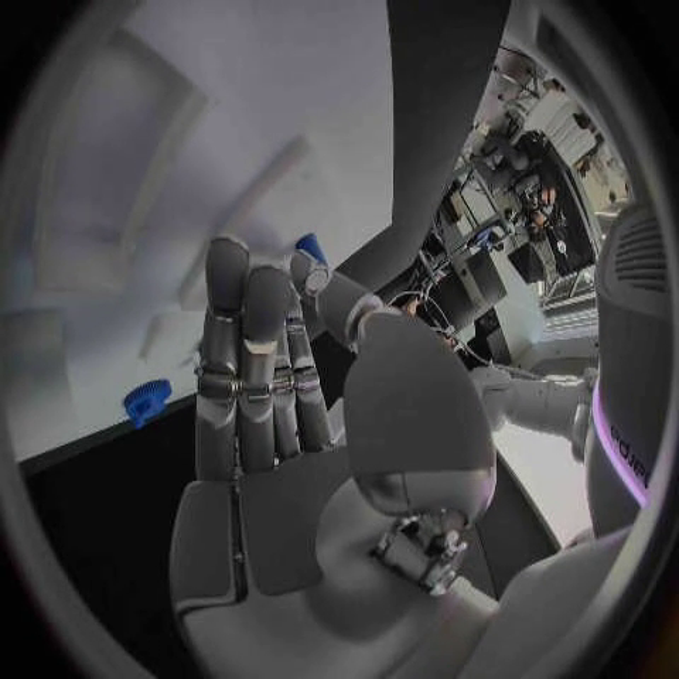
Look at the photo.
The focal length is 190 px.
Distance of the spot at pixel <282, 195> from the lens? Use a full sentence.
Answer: The depth of the spot at pixel <282, 195> is 8.7 centimetres.
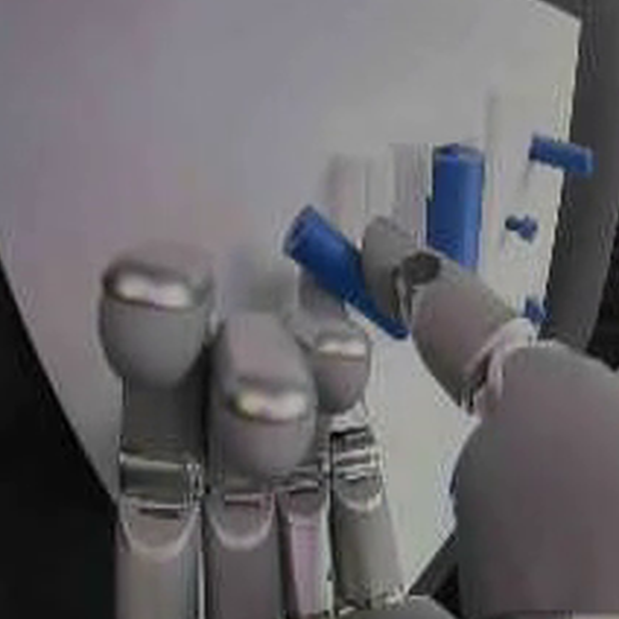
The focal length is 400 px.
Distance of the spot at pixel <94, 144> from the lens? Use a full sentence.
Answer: The depth of the spot at pixel <94, 144> is 10.0 centimetres.
